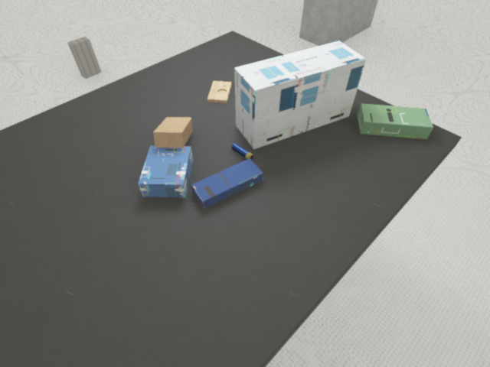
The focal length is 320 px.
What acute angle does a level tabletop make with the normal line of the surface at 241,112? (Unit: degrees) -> About 0°
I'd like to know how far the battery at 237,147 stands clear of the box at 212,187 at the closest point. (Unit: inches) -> About 0.4 inches
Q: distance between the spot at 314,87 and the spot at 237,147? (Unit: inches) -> About 7.5 inches
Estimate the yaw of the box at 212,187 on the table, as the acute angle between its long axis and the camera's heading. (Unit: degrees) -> About 58°
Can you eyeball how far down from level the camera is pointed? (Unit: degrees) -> About 49°
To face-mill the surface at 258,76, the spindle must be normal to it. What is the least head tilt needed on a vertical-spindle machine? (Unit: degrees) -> About 0°
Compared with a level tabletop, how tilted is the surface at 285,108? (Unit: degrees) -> About 90°
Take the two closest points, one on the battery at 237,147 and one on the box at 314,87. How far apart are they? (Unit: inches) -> About 0.8 inches
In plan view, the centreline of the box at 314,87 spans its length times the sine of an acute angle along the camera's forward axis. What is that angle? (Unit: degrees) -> About 26°
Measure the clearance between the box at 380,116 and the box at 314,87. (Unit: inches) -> About 0.8 inches
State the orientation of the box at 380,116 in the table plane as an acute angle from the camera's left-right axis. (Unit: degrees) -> About 8°
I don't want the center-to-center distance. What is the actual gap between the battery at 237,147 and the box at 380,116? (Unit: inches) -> About 9.6 inches
